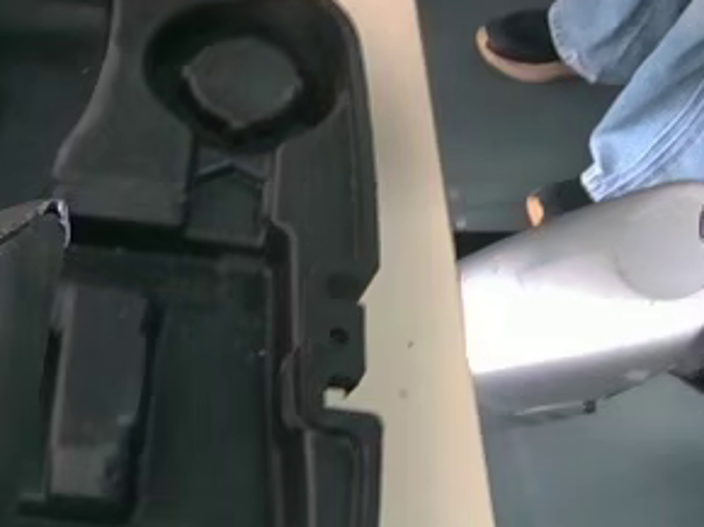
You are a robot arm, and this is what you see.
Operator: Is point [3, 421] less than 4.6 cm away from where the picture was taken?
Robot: no
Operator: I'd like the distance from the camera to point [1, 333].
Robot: 8.4 cm
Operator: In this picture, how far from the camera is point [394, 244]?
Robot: 27.7 cm
